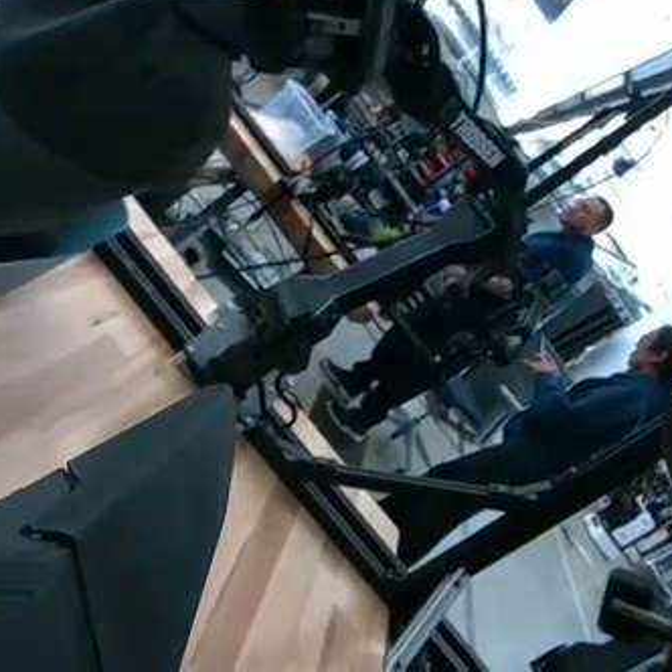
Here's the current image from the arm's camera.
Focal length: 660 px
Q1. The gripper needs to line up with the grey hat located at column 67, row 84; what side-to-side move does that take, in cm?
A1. left: 23.4 centimetres

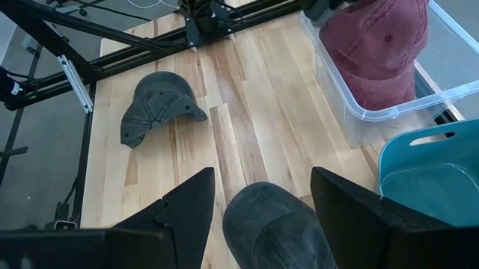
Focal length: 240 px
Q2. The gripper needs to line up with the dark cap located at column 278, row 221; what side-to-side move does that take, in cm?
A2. right: 4.2 centimetres

